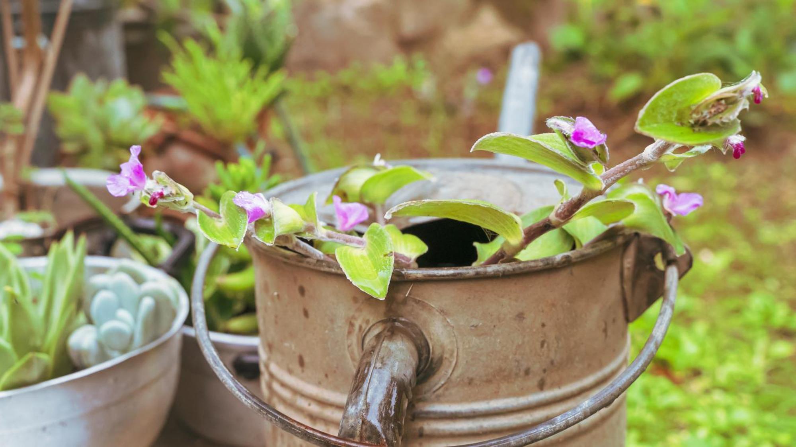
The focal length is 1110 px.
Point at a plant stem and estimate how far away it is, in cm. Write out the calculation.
Location: (582, 199)
Edges: (480, 264), (667, 141)
Apparent size = sqrt((667 - 480)**2 + (264 - 141)**2) = 224 px
True size ~ 10.3 cm
Distance from the camera = focal length * true size / apparent size = 1110 * 10.3 / 224 = 51.0 cm
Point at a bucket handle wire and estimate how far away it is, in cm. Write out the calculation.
Location: (497, 441)
Edges: (211, 366), (640, 374)
Apparent size = sqrt((640 - 211)**2 + (374 - 366)**2) = 429 px
True size ~ 20.6 cm
Distance from the camera = focal length * true size / apparent size = 1110 * 20.6 / 429 = 53.3 cm
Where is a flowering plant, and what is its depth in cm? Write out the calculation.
Location: (519, 238)
Edges: (113, 191), (743, 148)
Apparent size = sqrt((743 - 113)**2 + (191 - 148)**2) = 631 px
True size ~ 29.3 cm
Distance from the camera = focal length * true size / apparent size = 1110 * 29.3 / 631 = 51.5 cm
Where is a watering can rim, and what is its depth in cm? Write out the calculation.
Location: (450, 272)
Edges: (250, 240), (629, 237)
Apparent size = sqrt((629 - 250)**2 + (240 - 237)**2) = 379 px
True size ~ 18.4 cm
Distance from the camera = focal length * true size / apparent size = 1110 * 18.4 / 379 = 53.9 cm
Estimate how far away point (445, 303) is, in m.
0.530
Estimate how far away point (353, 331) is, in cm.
54.7
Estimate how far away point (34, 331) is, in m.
0.675
